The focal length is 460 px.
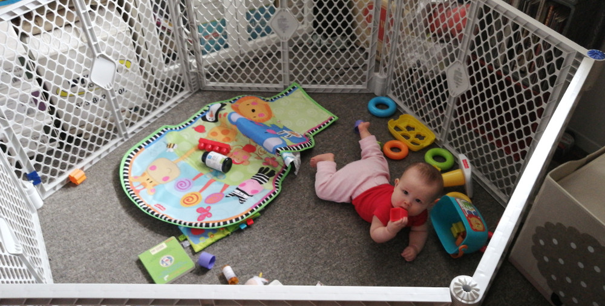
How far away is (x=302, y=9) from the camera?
226cm

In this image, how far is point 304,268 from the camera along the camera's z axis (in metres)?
1.49

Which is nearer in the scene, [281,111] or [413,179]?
[413,179]

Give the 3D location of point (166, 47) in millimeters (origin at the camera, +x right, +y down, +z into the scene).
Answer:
(-602, -466, 2031)

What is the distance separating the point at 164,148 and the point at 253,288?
132 cm

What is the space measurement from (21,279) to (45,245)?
370mm

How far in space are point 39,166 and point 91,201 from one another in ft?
1.02

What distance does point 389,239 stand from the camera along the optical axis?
5.05 ft

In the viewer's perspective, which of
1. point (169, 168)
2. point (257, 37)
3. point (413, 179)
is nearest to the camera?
point (413, 179)

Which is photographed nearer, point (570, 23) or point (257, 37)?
point (570, 23)

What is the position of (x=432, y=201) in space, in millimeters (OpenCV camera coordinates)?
(421, 156, 1480)

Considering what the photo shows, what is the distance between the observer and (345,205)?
168 cm

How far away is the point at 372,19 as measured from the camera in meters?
1.96

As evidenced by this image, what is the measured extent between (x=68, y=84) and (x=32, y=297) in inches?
48.5

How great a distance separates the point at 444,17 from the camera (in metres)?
1.72

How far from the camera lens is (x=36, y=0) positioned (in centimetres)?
144

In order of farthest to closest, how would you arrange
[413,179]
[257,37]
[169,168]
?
[257,37] > [169,168] > [413,179]

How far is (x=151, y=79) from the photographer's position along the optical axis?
6.57 ft

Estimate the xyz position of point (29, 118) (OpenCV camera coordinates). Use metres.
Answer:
(-0.94, -0.12, 1.59)

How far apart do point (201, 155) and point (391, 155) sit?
2.50 feet

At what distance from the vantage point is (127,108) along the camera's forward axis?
1.91 meters

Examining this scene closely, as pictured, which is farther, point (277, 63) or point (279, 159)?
point (277, 63)

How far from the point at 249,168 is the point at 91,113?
0.63 m
